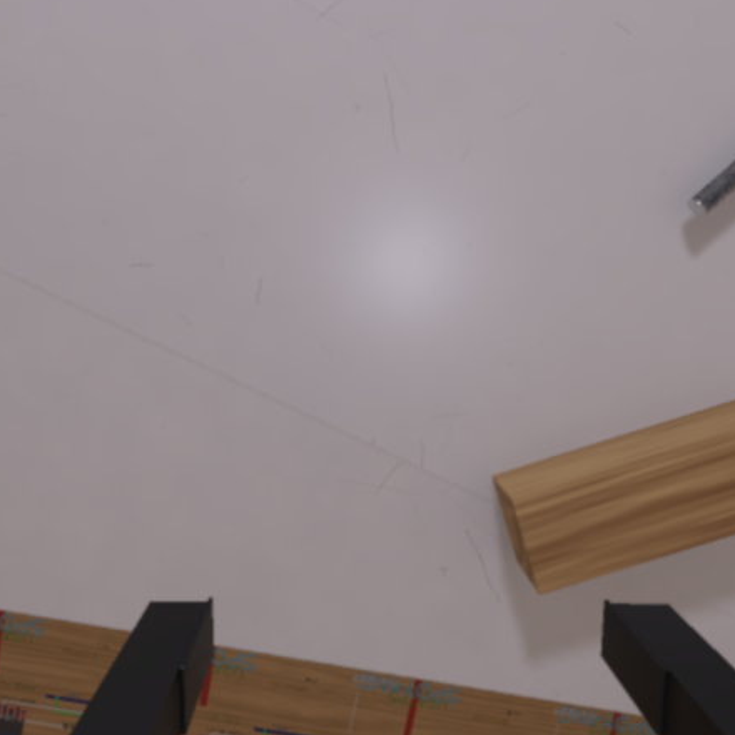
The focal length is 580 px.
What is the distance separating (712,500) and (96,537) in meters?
0.226

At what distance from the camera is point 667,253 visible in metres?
0.221

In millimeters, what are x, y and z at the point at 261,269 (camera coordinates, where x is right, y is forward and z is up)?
(-39, 211, 36)

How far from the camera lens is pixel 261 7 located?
0.651 feet

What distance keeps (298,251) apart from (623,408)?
138 mm

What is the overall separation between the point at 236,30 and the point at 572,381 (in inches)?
7.00

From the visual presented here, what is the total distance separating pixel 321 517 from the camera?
0.226 m

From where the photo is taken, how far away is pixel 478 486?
0.750 feet

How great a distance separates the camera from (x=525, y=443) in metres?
0.227

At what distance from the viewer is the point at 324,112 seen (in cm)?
20.5

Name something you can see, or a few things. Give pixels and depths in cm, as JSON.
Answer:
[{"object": "block", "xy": [657, 491], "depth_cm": 20.7}]

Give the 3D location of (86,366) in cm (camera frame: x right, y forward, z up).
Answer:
(-10.5, 21.2, 0.0)

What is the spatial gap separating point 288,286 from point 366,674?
3.510 ft

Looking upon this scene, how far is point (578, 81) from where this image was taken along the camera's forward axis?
209 mm

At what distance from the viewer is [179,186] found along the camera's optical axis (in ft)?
0.672
